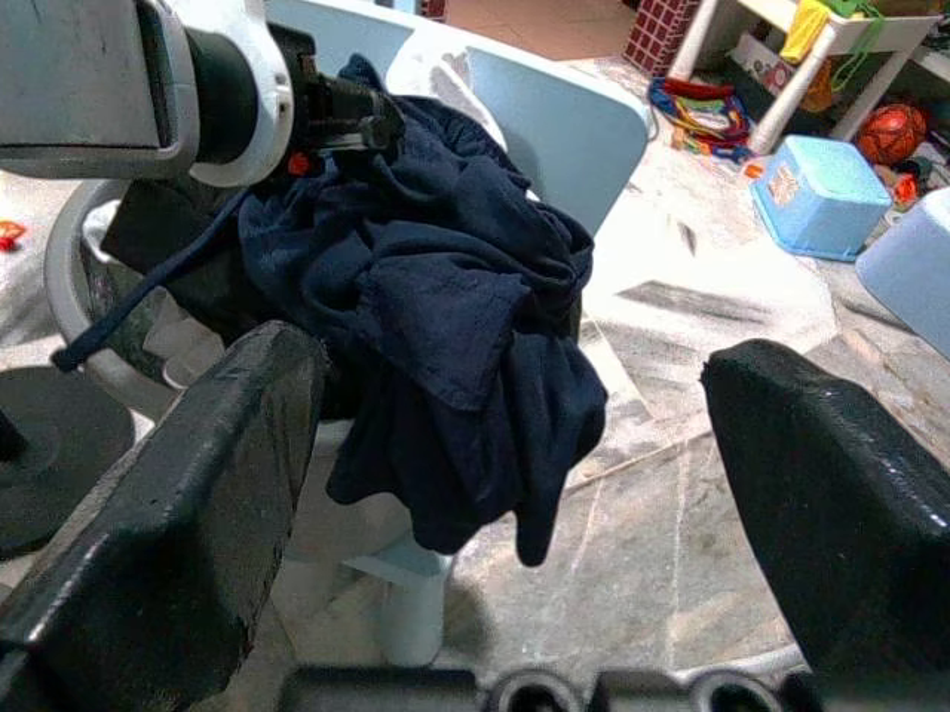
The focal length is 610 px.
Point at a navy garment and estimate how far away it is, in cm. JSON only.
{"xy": [417, 260], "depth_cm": 28.2}
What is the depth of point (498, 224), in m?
0.305
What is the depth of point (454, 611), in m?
0.813
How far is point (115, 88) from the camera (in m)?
0.171
